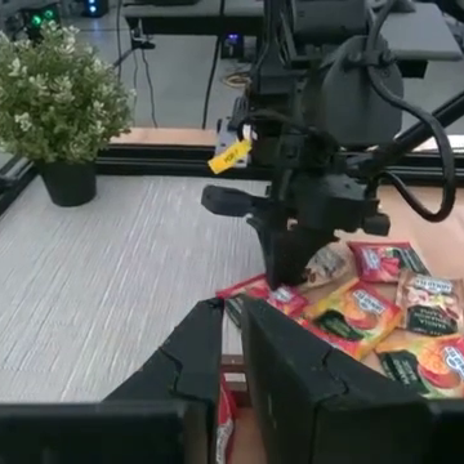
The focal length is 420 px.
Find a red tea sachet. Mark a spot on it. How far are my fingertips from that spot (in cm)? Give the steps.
Where the fingertips would meet: at (226, 309), depth ≈ 11.0 cm
Red tea sachet: at (383, 258), depth ≈ 45.5 cm
Ahead = object depth − fingertip depth = 45.5 − 11.0 = 34.5 cm
Right of the fingertips ≈ 20.4 cm
Down from the fingertips ≈ 0.5 cm
Distance = √(ahead² + right² + down²) = √(34.5² + 20.4² + 0.5²) = 40.1 cm
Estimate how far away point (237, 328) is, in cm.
39.7
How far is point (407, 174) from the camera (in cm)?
58.2
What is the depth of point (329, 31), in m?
0.34
